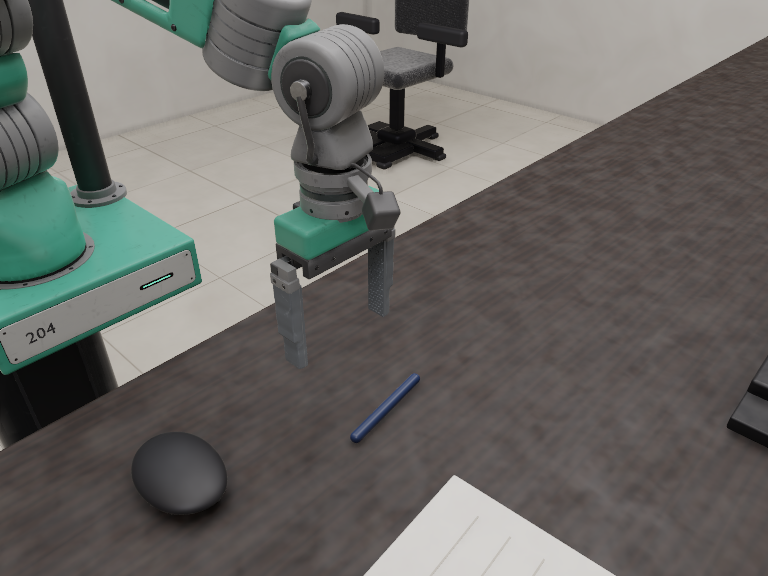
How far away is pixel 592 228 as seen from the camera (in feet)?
3.86

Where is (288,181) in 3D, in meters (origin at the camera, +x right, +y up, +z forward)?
(-0.500, 0.557, 3.203)

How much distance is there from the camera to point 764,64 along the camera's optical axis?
2.17 m

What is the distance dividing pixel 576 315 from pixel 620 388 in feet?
0.53

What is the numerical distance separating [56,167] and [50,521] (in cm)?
319.2

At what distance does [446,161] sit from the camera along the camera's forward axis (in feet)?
11.24

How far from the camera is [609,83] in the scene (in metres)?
3.77

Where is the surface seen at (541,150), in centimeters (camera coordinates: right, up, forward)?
(91.7, 80.0, 356.4)

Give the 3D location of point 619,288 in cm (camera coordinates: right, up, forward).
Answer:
(38.7, -0.1, 100.7)

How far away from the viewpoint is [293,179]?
3.22 m

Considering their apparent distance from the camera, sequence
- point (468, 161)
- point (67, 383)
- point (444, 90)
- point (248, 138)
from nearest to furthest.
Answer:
1. point (67, 383)
2. point (468, 161)
3. point (248, 138)
4. point (444, 90)

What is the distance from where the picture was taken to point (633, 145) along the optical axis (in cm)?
153.0

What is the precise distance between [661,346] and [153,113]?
3.72 m

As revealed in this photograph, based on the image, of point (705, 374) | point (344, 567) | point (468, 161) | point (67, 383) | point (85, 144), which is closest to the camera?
point (344, 567)

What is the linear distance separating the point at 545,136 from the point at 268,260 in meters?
2.06

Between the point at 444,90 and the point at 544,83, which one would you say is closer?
the point at 544,83

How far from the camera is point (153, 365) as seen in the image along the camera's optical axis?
2.01 m

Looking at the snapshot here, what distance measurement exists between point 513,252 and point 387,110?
10.703ft

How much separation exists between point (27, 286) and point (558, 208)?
946 millimetres

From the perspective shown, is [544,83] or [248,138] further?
[544,83]

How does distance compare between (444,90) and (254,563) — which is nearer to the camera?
(254,563)

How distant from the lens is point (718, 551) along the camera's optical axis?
618mm

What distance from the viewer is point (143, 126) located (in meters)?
3.86
